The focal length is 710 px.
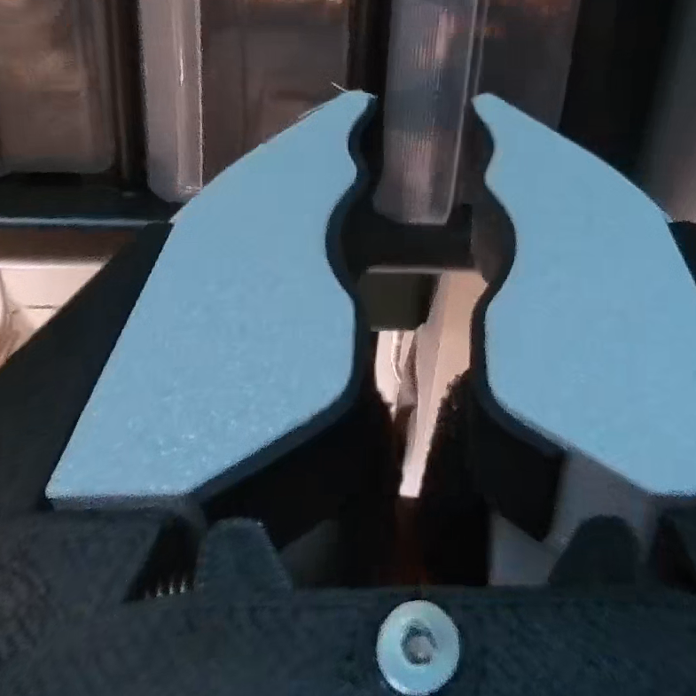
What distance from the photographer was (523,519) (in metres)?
0.081

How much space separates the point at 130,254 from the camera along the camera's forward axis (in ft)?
0.304

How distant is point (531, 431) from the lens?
0.233 feet

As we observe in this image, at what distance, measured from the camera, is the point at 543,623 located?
0.185ft

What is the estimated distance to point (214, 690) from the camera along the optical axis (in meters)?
0.056

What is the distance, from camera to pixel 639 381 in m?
0.074

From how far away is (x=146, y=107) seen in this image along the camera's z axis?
0.454 ft

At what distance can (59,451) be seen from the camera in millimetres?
75
